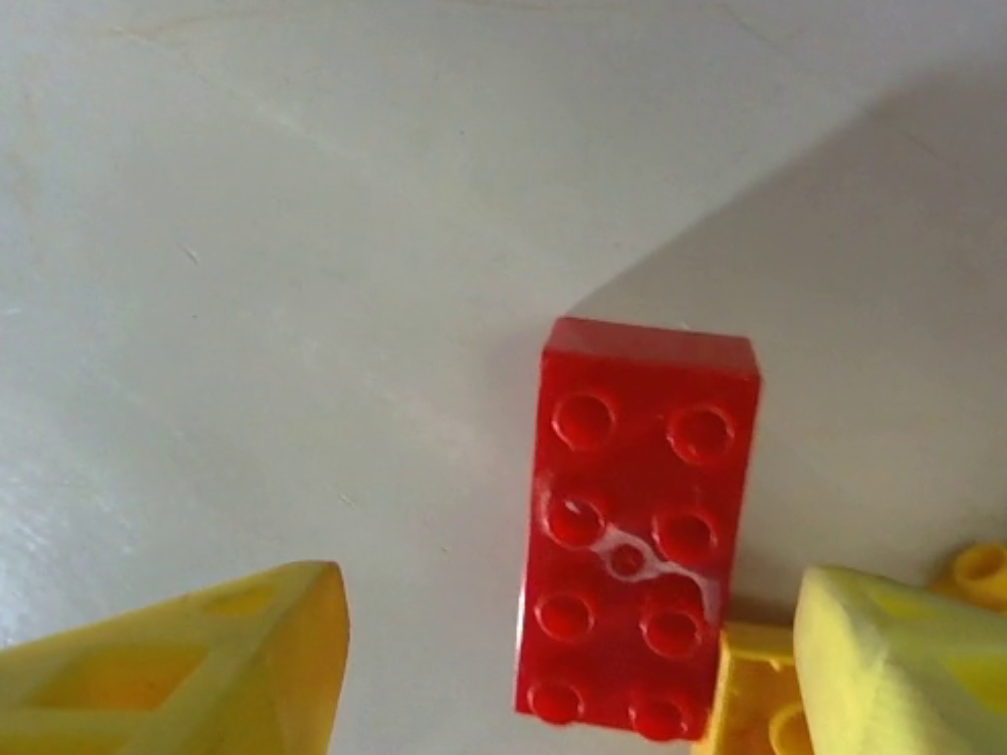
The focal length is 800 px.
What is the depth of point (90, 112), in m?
0.13
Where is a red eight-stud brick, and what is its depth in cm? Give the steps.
Location: (635, 532)
Edge pixels: (606, 727), (656, 329)
Size in pixels = √((656 - 606)² + (727 - 329)²) = 401 px
True size ≈ 6.3 cm
Distance from the camera = focal length · true size / size in pixels = 800 · 6.3 / 401 = 12.6 cm
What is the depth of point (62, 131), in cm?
13.4
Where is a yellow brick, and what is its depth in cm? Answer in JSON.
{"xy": [757, 727], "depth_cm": 12.3}
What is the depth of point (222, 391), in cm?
14.3
